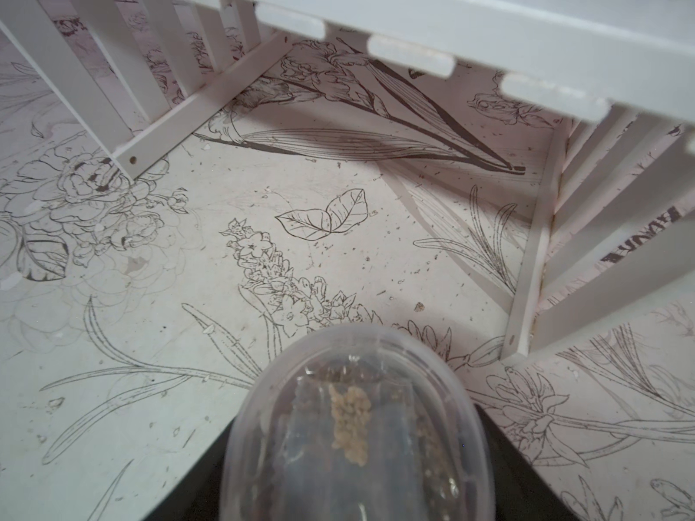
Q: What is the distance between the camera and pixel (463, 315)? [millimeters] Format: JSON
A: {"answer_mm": 170}
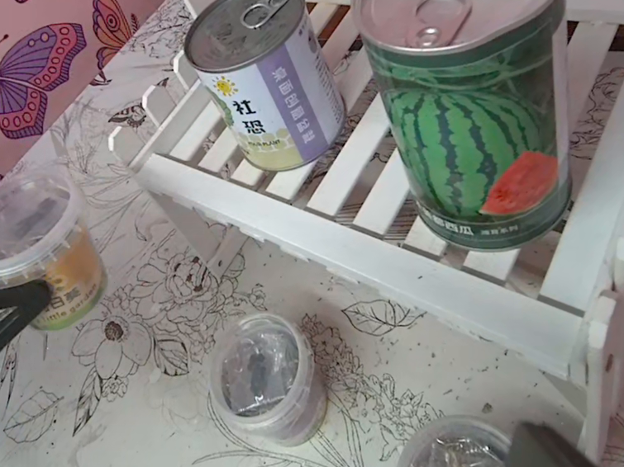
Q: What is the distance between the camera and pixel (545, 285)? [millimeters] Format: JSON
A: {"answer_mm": 261}
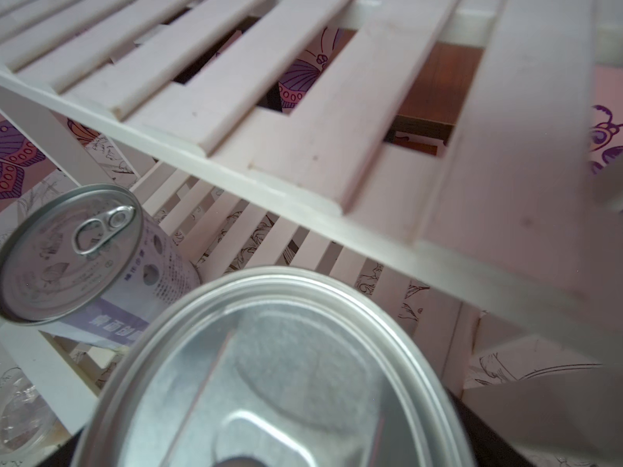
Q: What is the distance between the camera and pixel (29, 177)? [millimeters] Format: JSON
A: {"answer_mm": 488}
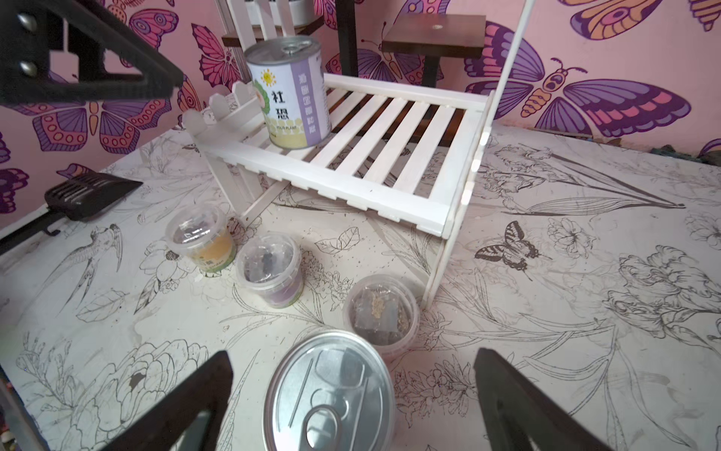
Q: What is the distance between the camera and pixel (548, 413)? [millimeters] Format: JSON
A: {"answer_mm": 64}
